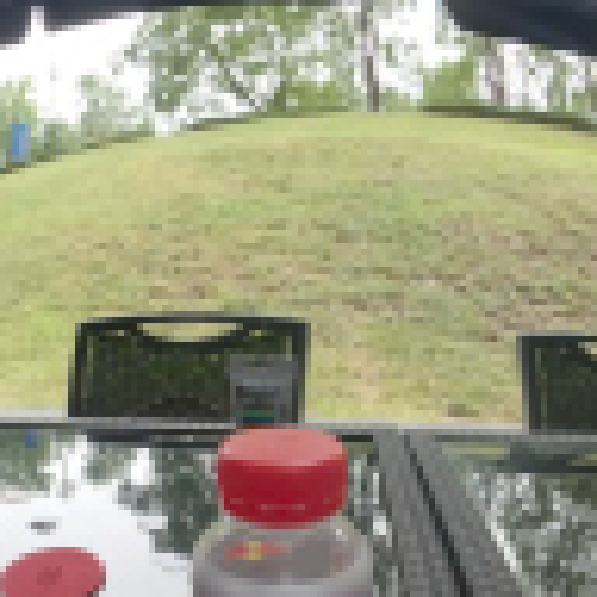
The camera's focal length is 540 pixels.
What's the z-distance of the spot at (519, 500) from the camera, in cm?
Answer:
52.5
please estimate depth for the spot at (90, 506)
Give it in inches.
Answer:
19.6
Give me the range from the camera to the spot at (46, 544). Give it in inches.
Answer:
16.2
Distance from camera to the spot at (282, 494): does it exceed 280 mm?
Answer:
no
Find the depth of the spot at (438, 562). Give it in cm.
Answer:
38.9
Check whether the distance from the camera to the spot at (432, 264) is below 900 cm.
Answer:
yes
